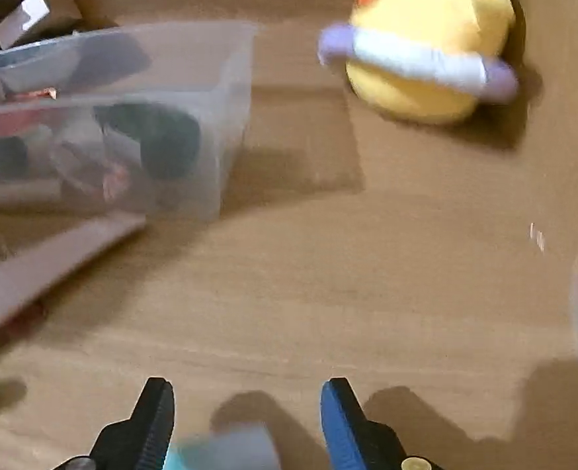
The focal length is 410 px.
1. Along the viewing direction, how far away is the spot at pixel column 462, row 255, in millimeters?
206 millimeters
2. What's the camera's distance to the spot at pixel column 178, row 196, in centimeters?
20.7 centimeters
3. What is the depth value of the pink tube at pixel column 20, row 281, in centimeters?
15.5 centimeters
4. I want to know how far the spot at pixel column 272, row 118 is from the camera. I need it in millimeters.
317 millimeters
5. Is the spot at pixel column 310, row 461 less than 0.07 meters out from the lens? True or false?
False
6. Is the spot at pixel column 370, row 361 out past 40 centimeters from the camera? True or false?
False
